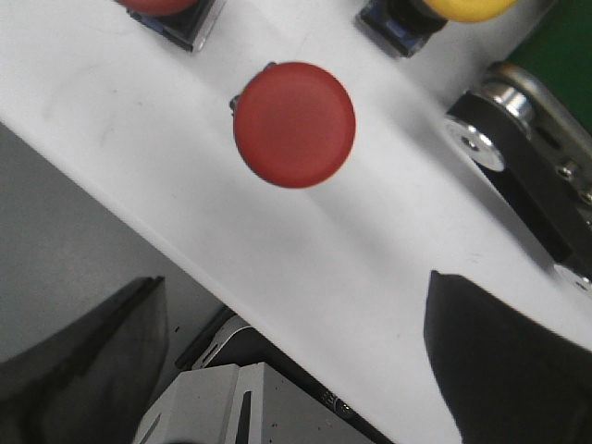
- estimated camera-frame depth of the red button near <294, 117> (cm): 13.9
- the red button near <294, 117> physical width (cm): 3.7
